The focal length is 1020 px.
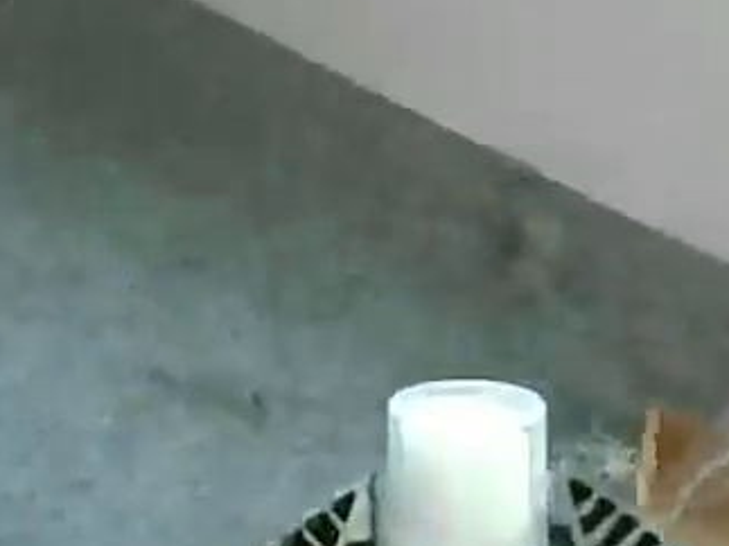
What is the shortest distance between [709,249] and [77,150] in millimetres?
294

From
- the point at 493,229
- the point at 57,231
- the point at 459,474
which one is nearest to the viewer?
the point at 459,474

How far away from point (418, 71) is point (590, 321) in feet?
0.472

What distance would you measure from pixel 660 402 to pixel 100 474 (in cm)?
23.3

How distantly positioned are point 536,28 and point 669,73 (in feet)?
0.202

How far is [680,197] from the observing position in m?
0.481

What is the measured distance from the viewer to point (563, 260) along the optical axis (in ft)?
1.562

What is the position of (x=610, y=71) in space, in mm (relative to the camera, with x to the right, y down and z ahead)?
(109, -90, 456)

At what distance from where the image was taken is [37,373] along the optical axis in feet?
1.180

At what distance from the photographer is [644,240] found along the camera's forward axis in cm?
50.3

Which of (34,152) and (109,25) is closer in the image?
(34,152)

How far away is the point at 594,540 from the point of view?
4.51 inches

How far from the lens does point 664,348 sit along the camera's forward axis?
0.453 metres

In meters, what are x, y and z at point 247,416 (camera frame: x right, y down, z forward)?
(-0.042, 0.052, 0.370)

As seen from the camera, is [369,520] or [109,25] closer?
[369,520]

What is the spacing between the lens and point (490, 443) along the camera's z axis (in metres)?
0.122

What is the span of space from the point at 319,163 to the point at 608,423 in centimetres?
17.5

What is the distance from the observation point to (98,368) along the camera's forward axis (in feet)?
1.205

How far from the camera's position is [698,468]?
327 millimetres

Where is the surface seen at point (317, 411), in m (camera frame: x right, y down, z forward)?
(-0.018, 0.052, 0.379)

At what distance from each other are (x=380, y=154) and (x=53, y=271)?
0.168 metres

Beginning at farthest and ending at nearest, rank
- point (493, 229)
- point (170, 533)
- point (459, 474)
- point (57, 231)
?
point (493, 229) → point (57, 231) → point (170, 533) → point (459, 474)

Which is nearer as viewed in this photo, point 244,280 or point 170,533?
point 170,533
